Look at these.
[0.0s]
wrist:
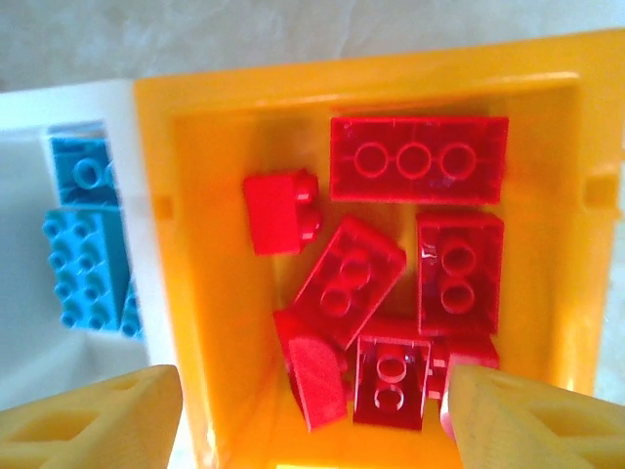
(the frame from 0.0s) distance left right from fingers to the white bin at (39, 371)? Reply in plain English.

I'd say 6 inches to the left.

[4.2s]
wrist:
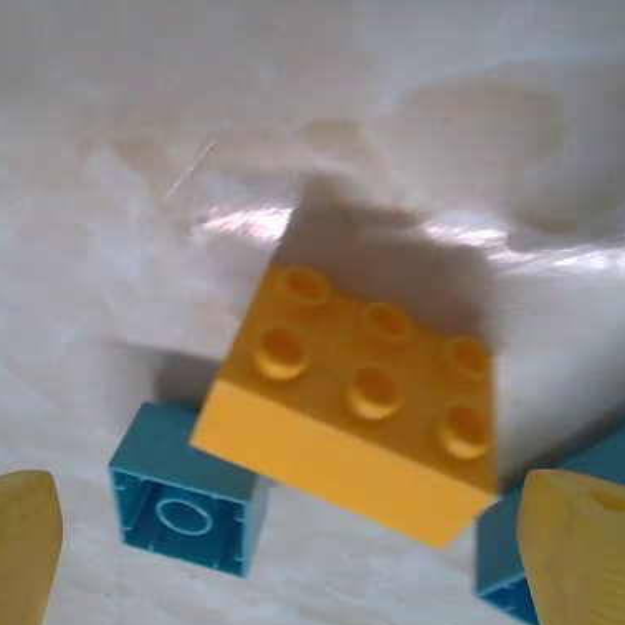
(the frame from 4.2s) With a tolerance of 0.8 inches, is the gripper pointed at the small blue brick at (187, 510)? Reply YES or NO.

NO

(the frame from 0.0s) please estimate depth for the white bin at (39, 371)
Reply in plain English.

8 inches.

